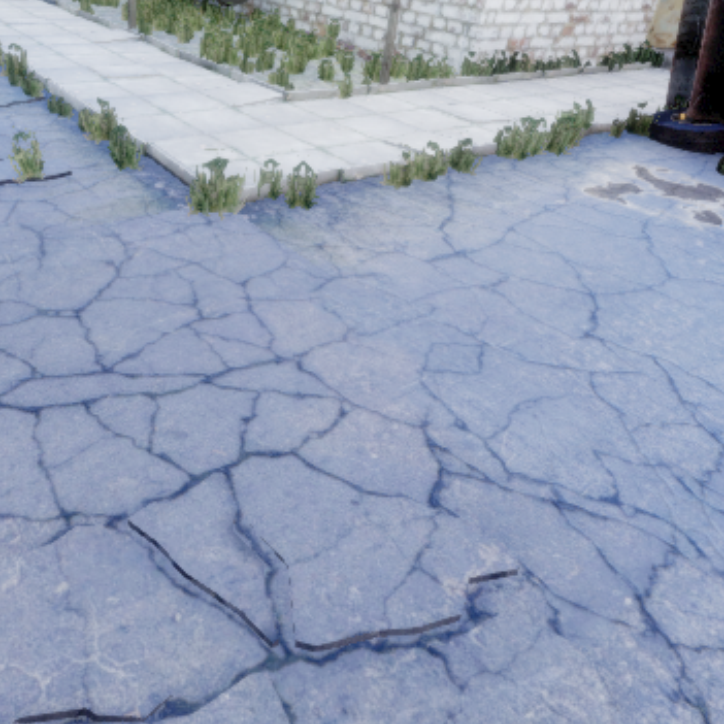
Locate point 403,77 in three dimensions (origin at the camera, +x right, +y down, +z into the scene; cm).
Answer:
(75, -535, 1201)

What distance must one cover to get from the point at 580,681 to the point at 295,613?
108 cm

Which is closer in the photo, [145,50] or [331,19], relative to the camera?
[145,50]

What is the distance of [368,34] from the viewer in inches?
562

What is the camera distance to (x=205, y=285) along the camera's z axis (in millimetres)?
4773

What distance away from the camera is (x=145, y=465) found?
3.25m

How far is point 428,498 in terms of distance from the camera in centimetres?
341

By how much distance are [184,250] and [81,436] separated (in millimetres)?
2258

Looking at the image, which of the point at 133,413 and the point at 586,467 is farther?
the point at 586,467

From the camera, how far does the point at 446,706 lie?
2568mm

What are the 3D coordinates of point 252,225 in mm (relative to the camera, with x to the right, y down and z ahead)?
(-993, -1239, 5758)

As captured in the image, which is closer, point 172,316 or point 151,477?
point 151,477

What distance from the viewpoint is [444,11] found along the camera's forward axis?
41.6 feet

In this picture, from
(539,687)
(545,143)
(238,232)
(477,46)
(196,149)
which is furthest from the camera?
(477,46)

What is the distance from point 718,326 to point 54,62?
10230mm

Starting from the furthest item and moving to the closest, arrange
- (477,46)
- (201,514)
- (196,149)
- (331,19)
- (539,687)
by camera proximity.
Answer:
(331,19) → (477,46) → (196,149) → (201,514) → (539,687)

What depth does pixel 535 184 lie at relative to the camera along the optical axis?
7725 mm

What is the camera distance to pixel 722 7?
9.08 metres

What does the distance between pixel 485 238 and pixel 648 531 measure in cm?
338

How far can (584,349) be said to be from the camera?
481 centimetres

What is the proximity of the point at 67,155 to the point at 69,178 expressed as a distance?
0.70m

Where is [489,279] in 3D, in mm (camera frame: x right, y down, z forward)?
(1020, -703, 5517)

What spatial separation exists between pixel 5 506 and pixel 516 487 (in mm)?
2482
